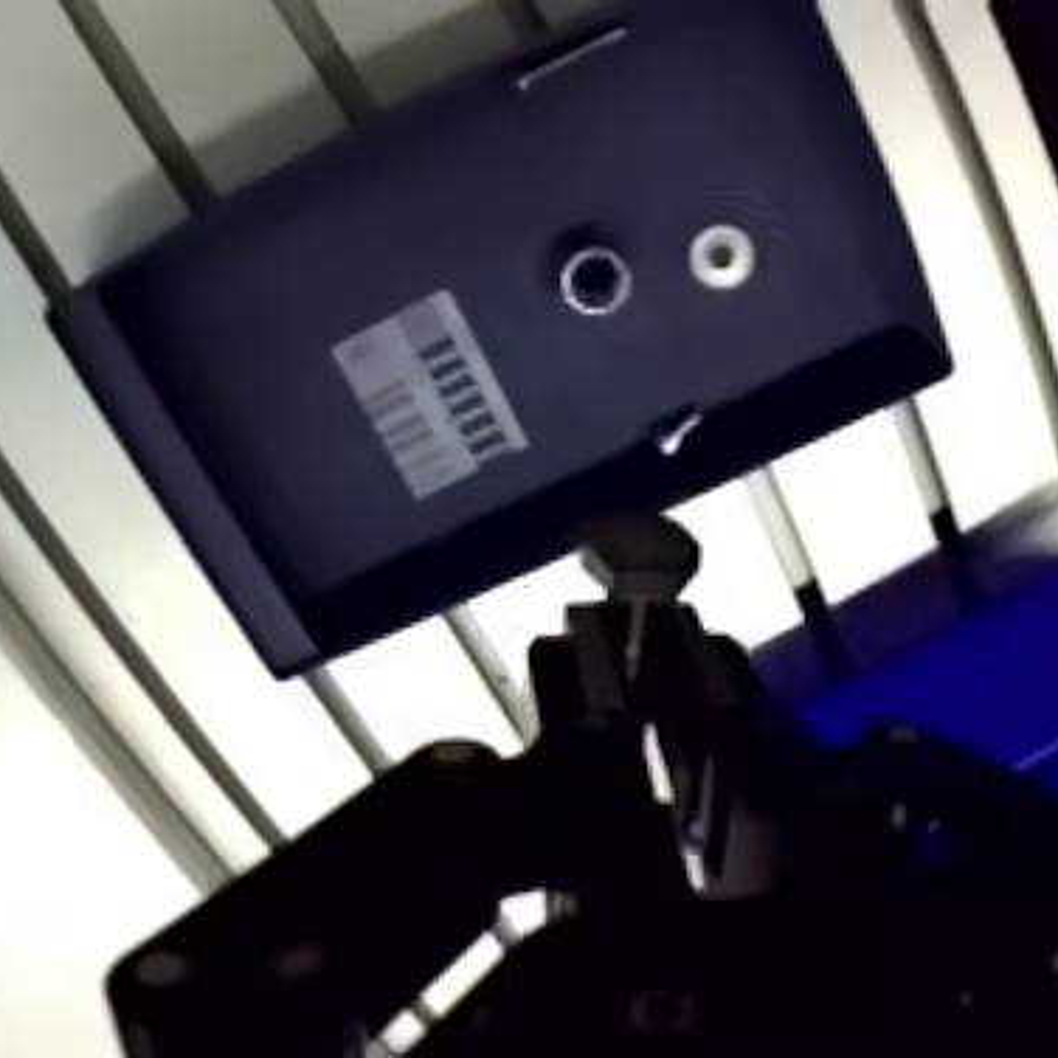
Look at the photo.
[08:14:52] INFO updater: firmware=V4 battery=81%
**Question:** what is distance of the pale washer @ [721, 257] to the camera
**Answer:** Roughly 10.9 inches

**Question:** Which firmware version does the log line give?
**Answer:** V4

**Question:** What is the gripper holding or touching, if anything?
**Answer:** It seems to be at the edge of the dark tray-like object, but contact isn't clear.

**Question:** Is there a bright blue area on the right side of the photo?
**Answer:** Yes, there is a bright blue area on the right.

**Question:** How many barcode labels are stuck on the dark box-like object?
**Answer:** One

